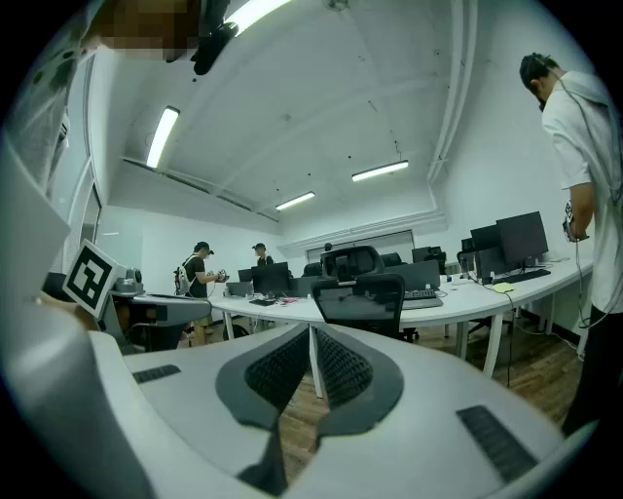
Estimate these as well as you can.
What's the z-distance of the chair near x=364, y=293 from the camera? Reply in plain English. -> Somewhere near 0.70 m.
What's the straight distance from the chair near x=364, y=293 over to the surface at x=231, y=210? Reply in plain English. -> Around 4.50 m, point to point.
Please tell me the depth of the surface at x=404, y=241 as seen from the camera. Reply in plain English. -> Roughly 3.93 m.
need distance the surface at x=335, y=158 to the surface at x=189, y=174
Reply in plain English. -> It comes to 3.57 m.
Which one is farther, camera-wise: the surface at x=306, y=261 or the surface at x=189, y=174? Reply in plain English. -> That would be the surface at x=306, y=261.
